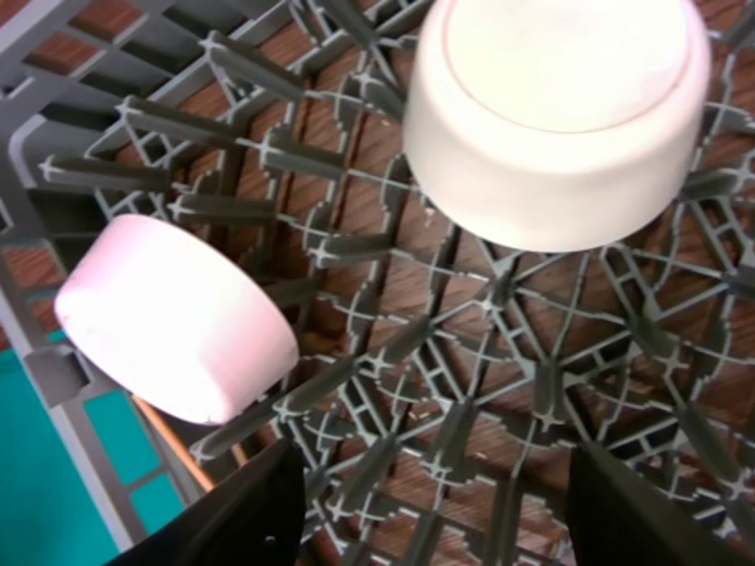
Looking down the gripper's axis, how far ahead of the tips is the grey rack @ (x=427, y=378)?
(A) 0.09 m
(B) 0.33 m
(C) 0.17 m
(C)

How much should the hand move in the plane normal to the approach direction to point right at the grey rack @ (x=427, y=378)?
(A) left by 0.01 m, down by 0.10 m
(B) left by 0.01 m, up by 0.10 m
(A)

